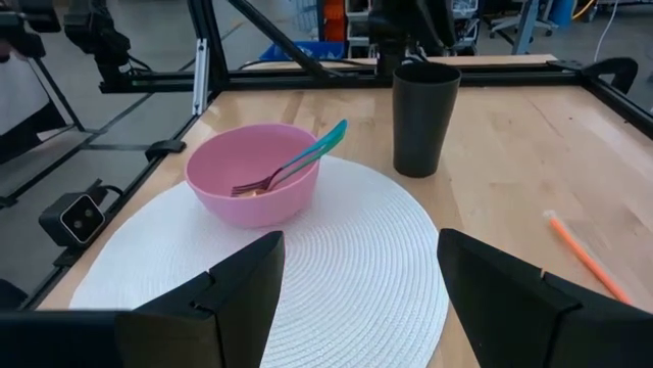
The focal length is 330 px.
Tell me if the cup would slide into a 3 centimeters opening without touching the sides. Answer: no
Quick question, how long is the cup (centimetres)? Answer: around 14.1 centimeters
Which lies at a shorter distance from the camera: the pink bowl or the teal-handled fork at (330, 141)? Answer: the teal-handled fork
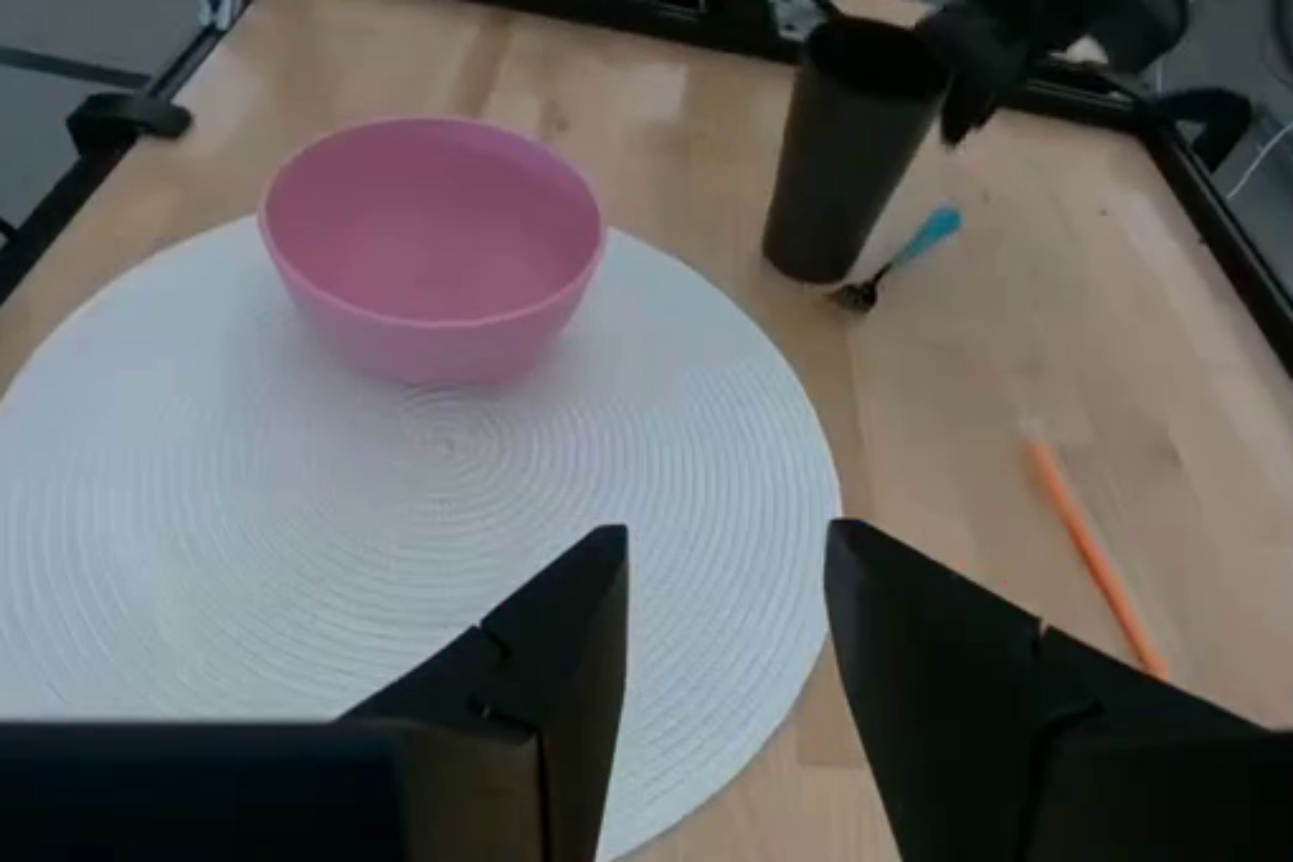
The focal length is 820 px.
Tell me if the pink bowl would slide into a 30 centimeters opening without touching the sides. Answer: yes
Quick question, how long is the black cup (centimetres)? Answer: around 14.2 centimeters
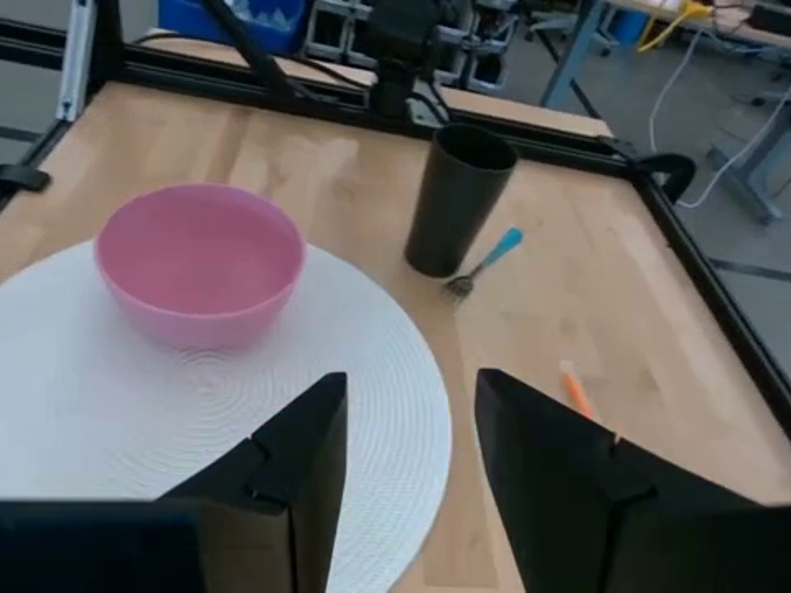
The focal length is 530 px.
Tell me if the dark cup would slide into a 4.3 centimeters opening without touching the sides. Answer: no
Quick question, how long is the dark cup (centimetres)? Answer: around 14.0 centimeters
